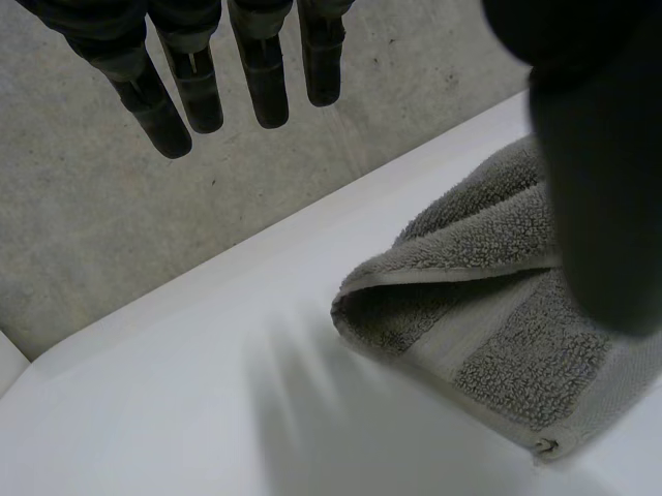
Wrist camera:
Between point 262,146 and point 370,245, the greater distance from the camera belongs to point 262,146.
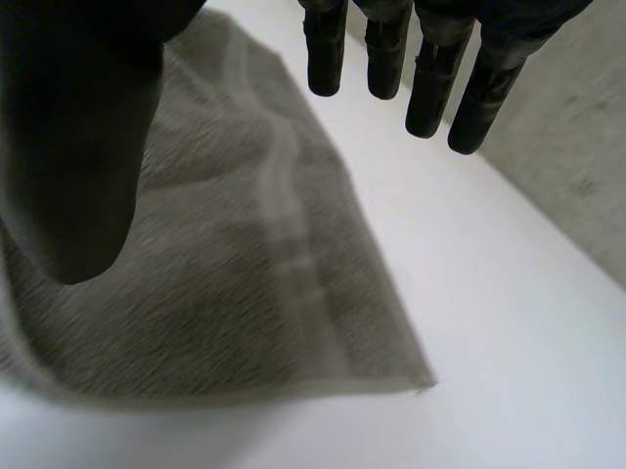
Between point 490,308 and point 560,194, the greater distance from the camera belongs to point 560,194.
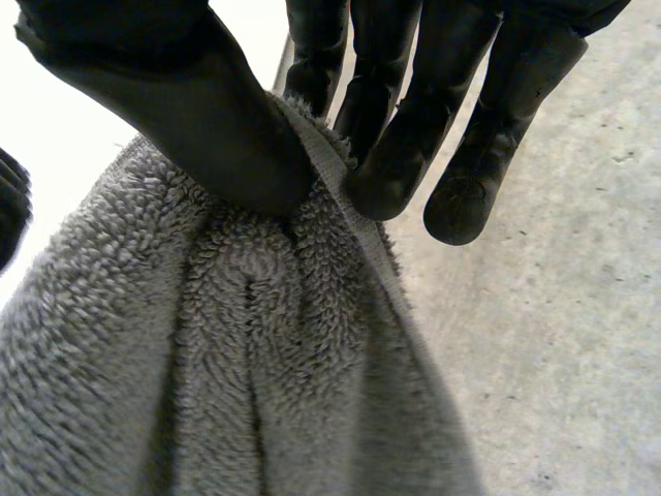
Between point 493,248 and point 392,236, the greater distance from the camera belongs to point 392,236.
